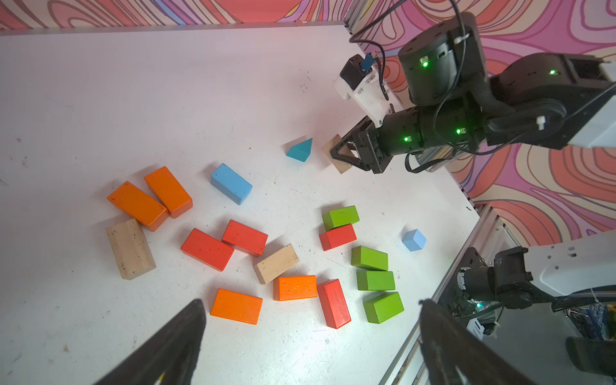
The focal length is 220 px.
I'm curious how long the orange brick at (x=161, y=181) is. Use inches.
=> around 2.6 in
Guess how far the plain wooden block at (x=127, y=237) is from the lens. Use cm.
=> around 25.3 cm
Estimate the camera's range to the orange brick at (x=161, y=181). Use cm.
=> around 29.2 cm
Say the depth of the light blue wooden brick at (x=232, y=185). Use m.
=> around 0.334 m
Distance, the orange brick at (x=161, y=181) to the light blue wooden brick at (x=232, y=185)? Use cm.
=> around 9.2 cm
